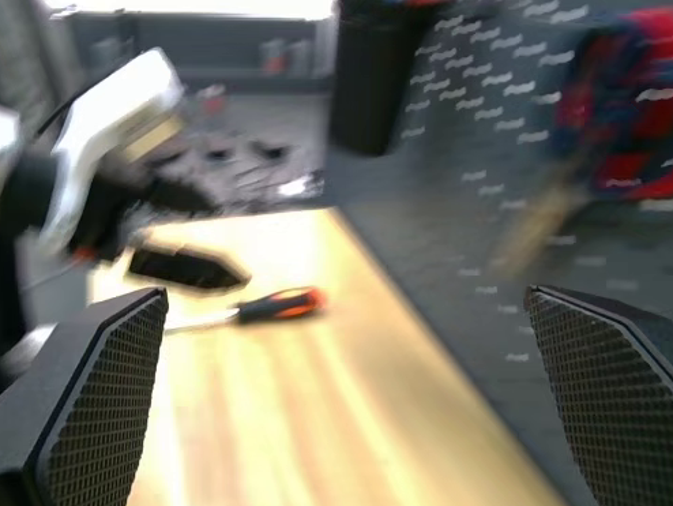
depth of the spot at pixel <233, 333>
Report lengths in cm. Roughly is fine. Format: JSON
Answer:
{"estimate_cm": 47}
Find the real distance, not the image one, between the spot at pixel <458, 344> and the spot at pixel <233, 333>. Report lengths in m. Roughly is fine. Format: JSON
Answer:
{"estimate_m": 0.21}
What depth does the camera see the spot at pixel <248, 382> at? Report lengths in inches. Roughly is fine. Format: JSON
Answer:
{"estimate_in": 17}
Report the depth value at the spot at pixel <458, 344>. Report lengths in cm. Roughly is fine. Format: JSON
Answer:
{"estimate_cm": 51}
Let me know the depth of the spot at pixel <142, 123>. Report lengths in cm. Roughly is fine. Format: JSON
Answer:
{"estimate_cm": 26}
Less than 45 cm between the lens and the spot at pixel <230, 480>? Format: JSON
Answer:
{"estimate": true}
